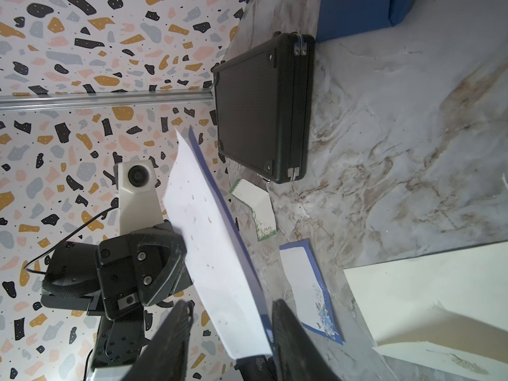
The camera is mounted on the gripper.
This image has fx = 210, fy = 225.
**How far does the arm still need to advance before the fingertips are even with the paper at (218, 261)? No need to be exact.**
4 cm

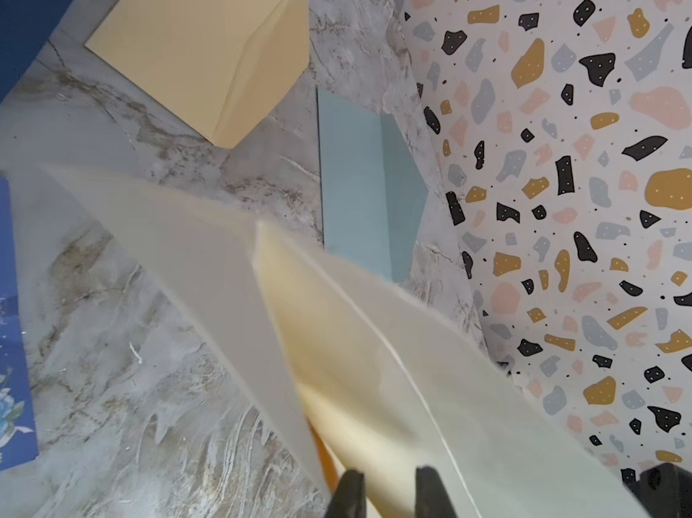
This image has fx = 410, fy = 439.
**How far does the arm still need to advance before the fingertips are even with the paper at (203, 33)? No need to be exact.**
36 cm

